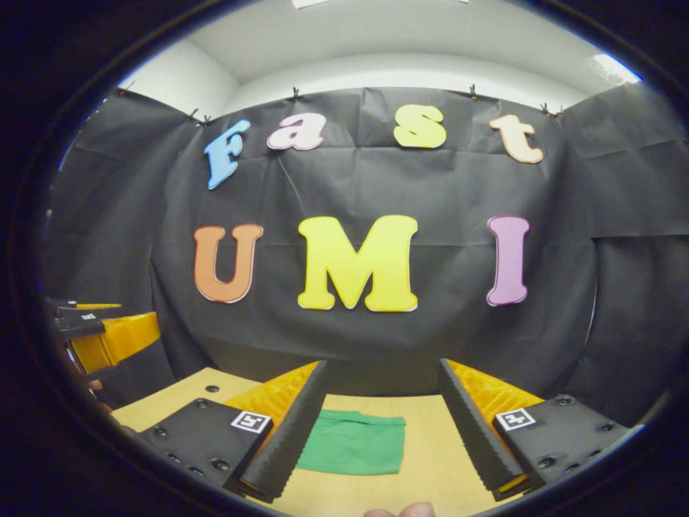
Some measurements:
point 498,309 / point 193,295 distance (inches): 41
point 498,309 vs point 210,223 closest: point 498,309
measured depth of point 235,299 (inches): 27
